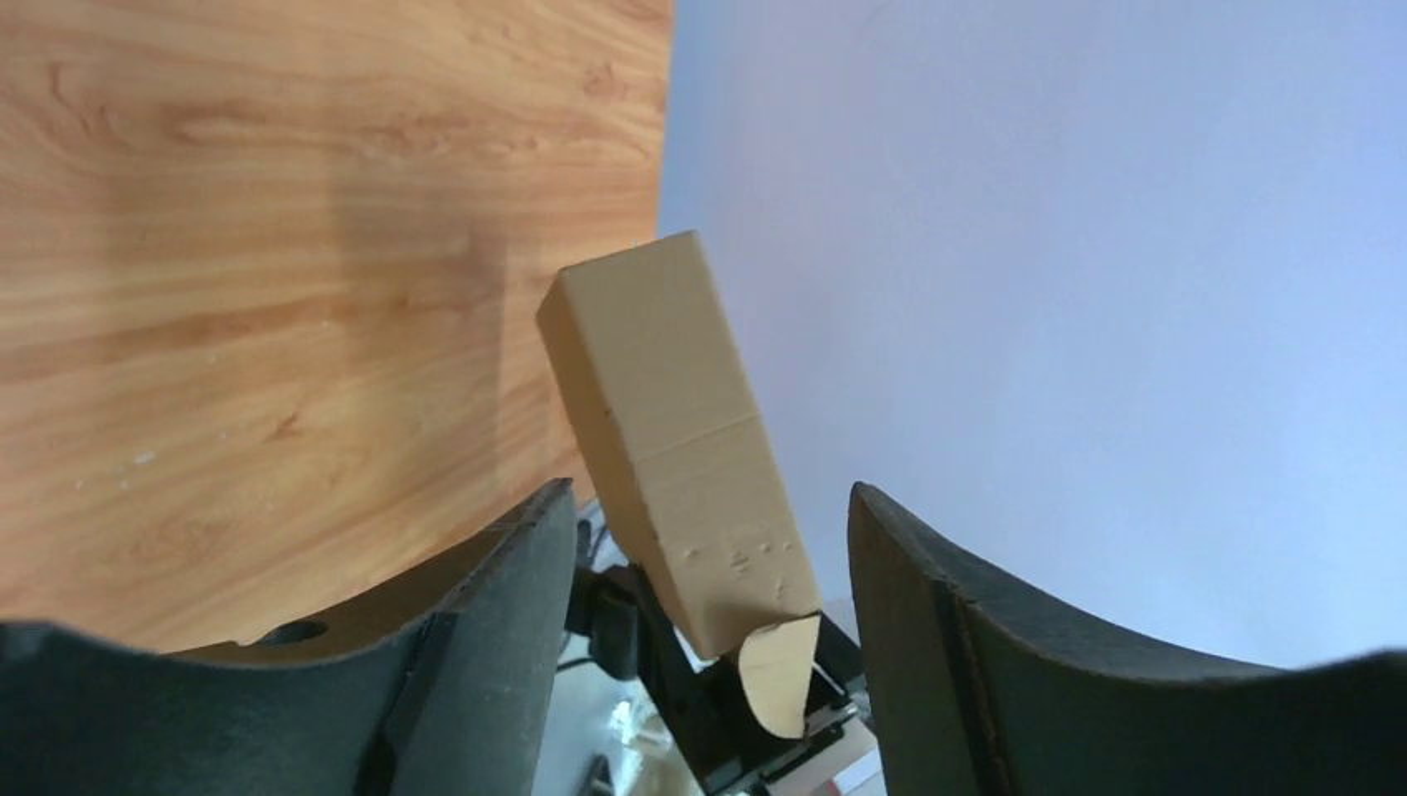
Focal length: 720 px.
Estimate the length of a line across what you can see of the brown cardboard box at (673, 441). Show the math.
Real span ≈ 24.2 cm
Opposite edges: (609, 257), (775, 733)
Span in the image = sqrt((775 - 609)^2 + (733 - 257)^2) = 504 px
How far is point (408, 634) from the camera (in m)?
0.069
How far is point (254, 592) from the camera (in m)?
0.397
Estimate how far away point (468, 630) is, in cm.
7.9
